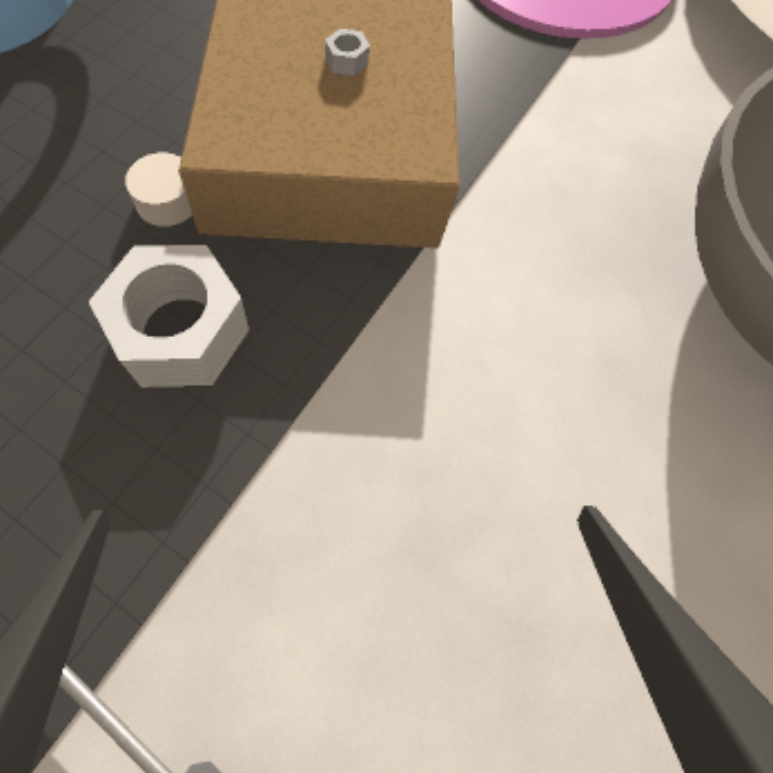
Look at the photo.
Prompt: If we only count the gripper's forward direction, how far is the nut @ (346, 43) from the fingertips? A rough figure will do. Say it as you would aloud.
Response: Thirteen centimetres.

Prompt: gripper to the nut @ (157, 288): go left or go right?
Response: Left.

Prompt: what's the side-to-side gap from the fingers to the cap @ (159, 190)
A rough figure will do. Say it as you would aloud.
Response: Left: six centimetres.

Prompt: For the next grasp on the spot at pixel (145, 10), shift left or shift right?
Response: Left.

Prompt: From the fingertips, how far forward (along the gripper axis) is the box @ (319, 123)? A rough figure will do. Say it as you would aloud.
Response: Eleven centimetres.

